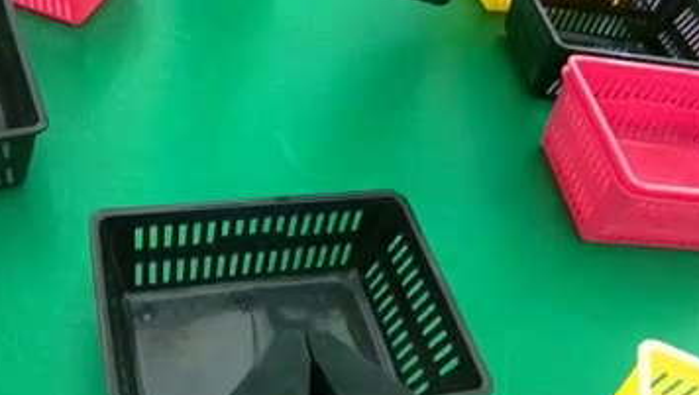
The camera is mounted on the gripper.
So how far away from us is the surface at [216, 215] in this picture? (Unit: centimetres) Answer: 28.3 cm
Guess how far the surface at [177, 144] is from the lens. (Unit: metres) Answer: 0.370 m
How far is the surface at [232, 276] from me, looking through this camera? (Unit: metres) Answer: 0.310 m
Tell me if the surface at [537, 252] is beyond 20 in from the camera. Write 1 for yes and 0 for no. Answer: 0
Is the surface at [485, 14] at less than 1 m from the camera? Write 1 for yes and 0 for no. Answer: 1
